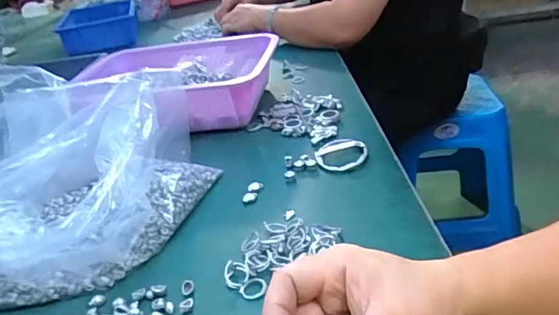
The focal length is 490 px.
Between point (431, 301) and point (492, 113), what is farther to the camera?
point (492, 113)

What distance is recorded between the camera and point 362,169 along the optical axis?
0.535 m

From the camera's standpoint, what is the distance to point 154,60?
0.851 m

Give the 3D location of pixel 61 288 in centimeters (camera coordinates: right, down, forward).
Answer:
(-18.7, 11.2, 44.4)

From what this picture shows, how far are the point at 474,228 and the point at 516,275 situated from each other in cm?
96.9

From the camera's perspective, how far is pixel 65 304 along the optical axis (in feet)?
1.462

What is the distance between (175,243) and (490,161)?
0.911 meters

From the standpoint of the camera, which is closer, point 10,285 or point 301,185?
point 10,285

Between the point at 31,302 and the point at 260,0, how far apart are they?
87.4 cm

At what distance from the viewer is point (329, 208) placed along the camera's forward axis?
0.484 meters

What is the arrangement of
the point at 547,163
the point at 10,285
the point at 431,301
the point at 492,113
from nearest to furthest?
the point at 431,301, the point at 10,285, the point at 492,113, the point at 547,163

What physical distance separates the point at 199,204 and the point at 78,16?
40.04 inches

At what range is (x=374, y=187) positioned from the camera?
1.654 ft

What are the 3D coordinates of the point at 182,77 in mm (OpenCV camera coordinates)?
(-152, -126, 773)

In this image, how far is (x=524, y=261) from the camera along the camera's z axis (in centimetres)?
29.8

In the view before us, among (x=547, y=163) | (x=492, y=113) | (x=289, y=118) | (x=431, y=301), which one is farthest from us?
(x=547, y=163)

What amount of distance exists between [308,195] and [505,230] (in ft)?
2.963

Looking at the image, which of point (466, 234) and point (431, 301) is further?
point (466, 234)

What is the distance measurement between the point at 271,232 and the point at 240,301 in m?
0.074

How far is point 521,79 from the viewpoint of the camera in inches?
82.65

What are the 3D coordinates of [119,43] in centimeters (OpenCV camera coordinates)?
(-37.7, -27.1, 116.2)

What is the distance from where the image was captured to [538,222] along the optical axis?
1.435 m

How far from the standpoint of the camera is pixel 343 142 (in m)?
0.574
